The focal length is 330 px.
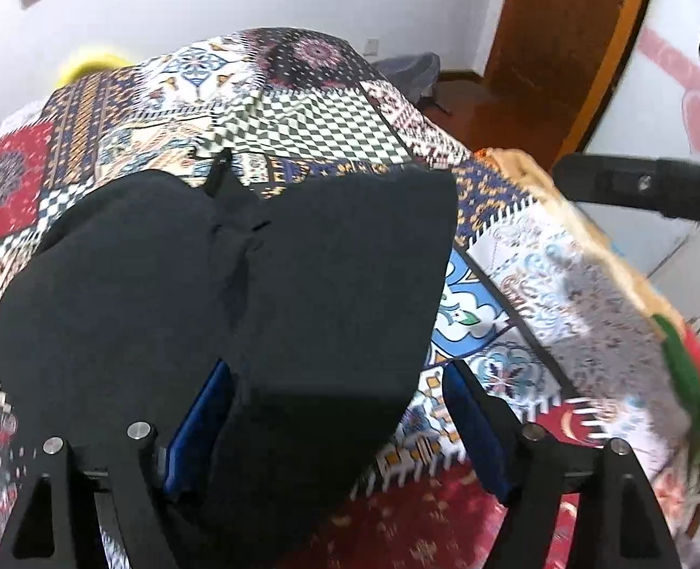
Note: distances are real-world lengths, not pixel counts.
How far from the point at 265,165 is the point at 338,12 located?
1295mm

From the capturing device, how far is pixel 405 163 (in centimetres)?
38.9

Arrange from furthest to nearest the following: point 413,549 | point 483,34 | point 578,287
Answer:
point 483,34
point 578,287
point 413,549

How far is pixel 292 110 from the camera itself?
1.356 ft

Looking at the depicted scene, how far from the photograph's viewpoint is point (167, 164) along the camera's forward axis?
0.265m

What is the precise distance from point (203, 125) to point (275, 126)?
0.103 metres

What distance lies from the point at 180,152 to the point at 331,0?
127.5cm

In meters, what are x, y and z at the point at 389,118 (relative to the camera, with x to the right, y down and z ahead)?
(0.060, -0.246, 0.445)

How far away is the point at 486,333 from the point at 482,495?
117 mm

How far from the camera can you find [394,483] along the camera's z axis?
165 millimetres

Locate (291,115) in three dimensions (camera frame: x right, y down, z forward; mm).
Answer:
(-78, -229, 400)

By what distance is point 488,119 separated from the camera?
4.894 feet

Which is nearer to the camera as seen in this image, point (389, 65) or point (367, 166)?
point (367, 166)

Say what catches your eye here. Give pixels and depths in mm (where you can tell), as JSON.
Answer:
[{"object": "black garment", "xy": [228, 276]}, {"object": "patchwork bed cover", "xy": [326, 110], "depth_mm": 436}]

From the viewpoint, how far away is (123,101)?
0.358m

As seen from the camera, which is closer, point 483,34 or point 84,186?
point 84,186

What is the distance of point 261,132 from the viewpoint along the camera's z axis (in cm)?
36.5

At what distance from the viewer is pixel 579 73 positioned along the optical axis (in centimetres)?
110.7
